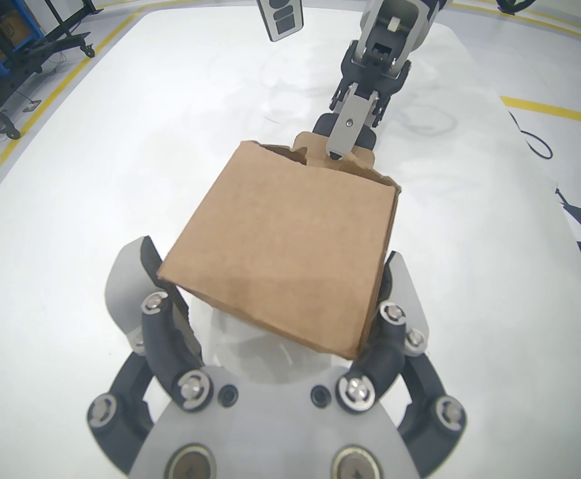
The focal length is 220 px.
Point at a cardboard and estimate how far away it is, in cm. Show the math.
Location: (283, 245)
Endpoints: (207, 194), (382, 267)
Apparent size = sqrt((382 - 207)^2 + (267 - 194)^2) = 190 px
Real size ≈ 8.5 cm
Depth = focal length * real size / apparent size = 220 * 8.5 / 190 = 9.8 cm
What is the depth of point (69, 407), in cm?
13.2
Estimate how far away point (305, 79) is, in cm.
27.9
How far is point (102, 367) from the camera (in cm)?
14.4
